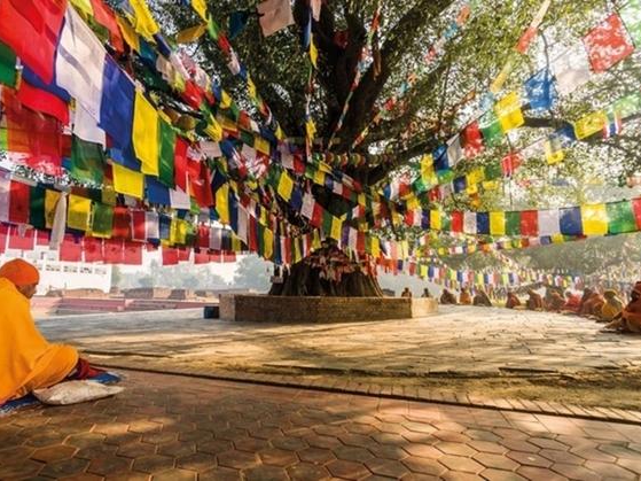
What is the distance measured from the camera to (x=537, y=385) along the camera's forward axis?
188 inches

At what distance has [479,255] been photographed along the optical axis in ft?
129

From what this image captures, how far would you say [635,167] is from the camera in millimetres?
13618

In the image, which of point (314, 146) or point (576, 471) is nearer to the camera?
point (576, 471)

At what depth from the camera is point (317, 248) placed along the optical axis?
12.8 m

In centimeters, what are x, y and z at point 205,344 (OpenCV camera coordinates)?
(-194, 176, 692)

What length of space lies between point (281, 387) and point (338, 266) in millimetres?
9356

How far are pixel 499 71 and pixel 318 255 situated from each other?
6.95 metres

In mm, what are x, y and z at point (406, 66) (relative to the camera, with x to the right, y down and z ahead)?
(2289, -4729, 11689)

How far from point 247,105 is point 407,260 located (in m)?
12.0

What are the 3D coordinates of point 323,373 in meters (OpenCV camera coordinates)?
(0.03, 1.56, 4.95)

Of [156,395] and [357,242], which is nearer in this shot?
[156,395]

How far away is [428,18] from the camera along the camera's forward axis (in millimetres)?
9598

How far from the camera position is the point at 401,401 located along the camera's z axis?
13.0ft

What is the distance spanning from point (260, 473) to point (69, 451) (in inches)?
48.7

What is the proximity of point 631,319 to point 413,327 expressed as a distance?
431 cm

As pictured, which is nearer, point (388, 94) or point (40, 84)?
point (40, 84)

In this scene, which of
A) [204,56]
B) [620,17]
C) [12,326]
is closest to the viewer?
[12,326]

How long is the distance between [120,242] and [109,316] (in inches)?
148

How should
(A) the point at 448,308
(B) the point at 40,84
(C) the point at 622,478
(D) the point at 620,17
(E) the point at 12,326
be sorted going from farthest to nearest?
1. (A) the point at 448,308
2. (D) the point at 620,17
3. (B) the point at 40,84
4. (E) the point at 12,326
5. (C) the point at 622,478

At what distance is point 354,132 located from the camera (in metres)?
11.7

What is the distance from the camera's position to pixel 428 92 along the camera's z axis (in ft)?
36.7

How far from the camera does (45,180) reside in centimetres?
1115
